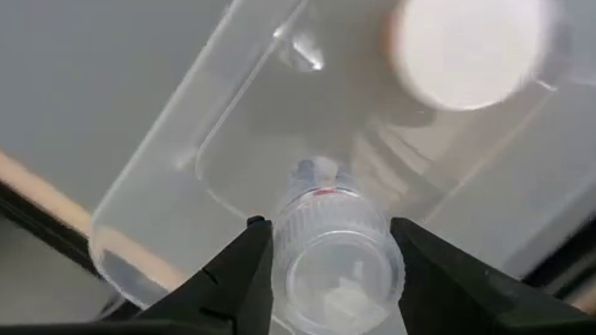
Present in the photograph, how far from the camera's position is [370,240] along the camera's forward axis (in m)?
0.094

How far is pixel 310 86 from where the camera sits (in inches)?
7.65

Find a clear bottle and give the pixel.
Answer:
[337, 267]

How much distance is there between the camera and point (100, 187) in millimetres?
226

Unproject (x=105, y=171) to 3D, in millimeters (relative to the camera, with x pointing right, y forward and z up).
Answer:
(-107, 222, -2)

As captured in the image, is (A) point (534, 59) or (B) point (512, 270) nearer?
(A) point (534, 59)

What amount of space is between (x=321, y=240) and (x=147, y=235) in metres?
0.171

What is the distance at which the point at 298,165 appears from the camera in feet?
0.687

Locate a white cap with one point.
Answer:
(472,31)

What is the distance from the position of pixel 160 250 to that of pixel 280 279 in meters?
0.162

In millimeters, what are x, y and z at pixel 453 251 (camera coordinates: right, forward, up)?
(33, 83, -18)

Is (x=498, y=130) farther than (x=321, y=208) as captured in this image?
Yes

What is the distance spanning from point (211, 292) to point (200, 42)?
15.2cm

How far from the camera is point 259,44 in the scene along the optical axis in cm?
19.0

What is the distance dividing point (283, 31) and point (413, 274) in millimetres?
136

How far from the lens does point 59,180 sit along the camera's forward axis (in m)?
0.227

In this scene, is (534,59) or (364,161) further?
(364,161)

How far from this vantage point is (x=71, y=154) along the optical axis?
220 mm

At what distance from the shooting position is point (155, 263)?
0.240 metres
